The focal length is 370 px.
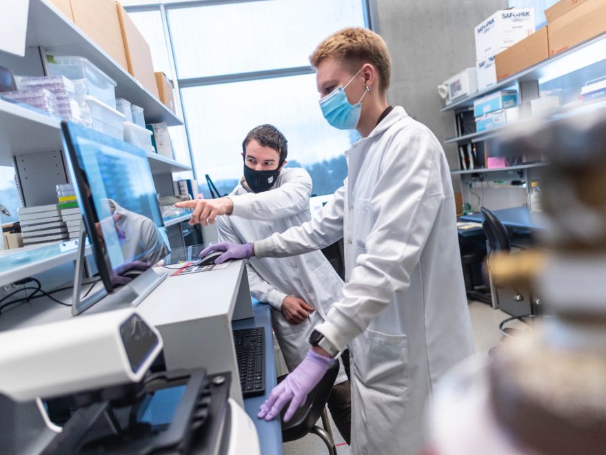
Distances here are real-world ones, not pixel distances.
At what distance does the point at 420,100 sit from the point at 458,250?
333cm

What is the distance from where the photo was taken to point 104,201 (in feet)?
2.60

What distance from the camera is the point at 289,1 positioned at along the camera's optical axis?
150 inches

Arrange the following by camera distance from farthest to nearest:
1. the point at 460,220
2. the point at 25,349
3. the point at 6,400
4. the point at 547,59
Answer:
the point at 460,220, the point at 547,59, the point at 6,400, the point at 25,349

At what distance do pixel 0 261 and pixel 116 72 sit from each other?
1.15m

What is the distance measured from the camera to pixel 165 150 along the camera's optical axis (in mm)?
2515

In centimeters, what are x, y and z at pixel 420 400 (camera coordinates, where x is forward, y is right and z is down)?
(101, 33, 48)

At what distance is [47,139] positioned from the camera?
1.12 meters

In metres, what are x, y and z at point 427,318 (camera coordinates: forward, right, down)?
(1.01, 0.35, 0.25)

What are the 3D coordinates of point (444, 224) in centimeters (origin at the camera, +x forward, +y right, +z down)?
(100, 39, -1)

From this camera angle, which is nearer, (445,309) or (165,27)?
(445,309)

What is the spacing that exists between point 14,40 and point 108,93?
2.44 feet

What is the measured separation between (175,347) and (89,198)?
33cm

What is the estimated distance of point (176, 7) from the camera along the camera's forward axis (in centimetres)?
374

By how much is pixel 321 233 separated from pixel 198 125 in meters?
2.92

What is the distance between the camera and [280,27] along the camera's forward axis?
386cm

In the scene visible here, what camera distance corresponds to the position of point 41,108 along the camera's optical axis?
41.0 inches

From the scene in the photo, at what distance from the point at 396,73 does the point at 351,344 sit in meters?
3.44

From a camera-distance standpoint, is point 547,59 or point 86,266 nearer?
point 86,266

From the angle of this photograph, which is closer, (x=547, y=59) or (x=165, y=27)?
(x=547, y=59)

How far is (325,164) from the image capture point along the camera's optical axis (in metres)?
3.98

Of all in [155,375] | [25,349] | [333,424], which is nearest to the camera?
[25,349]

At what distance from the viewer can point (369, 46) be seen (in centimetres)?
109
